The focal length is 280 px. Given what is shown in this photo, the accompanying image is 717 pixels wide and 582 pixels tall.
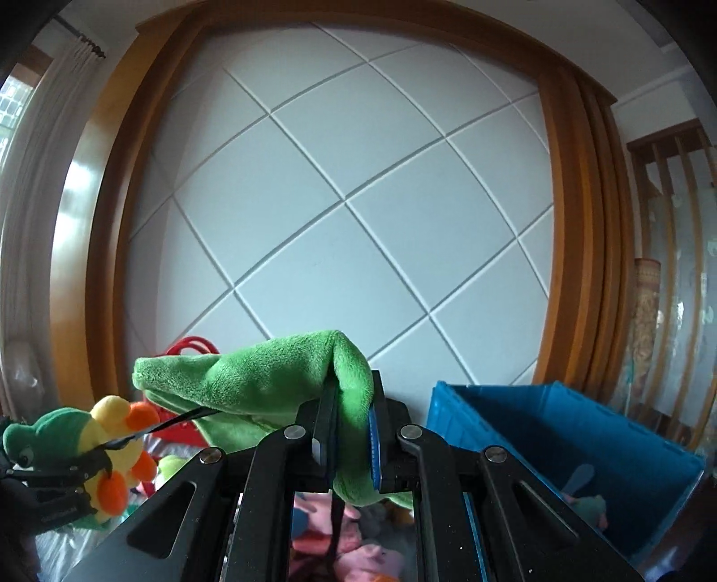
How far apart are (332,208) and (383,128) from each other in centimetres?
33.0

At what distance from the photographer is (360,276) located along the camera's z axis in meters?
0.818

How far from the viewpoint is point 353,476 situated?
9.0cm

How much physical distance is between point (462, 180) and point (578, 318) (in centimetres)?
64.6

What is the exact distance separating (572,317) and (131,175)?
168.6cm

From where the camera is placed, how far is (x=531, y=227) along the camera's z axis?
0.793 meters

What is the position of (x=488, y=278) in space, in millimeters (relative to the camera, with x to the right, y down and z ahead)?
(430, -92, 812)

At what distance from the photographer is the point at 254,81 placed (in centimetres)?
73.7

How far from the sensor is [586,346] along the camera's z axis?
72.2 cm

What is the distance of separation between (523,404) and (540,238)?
568mm

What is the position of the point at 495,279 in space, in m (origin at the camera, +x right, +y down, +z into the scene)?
(0.458, -0.088, 0.812)

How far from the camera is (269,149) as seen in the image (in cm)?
77.2

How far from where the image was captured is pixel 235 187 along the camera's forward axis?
30.92 inches

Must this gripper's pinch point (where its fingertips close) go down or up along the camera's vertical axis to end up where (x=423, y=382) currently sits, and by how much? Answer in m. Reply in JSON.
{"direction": "down", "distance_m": 0.205}

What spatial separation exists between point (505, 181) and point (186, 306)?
1171mm

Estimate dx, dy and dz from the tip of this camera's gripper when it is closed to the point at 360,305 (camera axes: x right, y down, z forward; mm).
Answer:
(17, -40, 698)

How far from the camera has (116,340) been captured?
28.63 inches

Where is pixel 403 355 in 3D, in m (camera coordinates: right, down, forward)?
(0.155, 0.151, 0.843)

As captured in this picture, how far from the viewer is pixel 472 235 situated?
80.0 cm

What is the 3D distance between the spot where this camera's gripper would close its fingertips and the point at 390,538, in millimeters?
503

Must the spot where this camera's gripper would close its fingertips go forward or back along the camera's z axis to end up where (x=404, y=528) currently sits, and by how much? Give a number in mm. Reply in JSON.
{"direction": "forward", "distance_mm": 299}

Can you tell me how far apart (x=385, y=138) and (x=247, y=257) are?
1.911ft
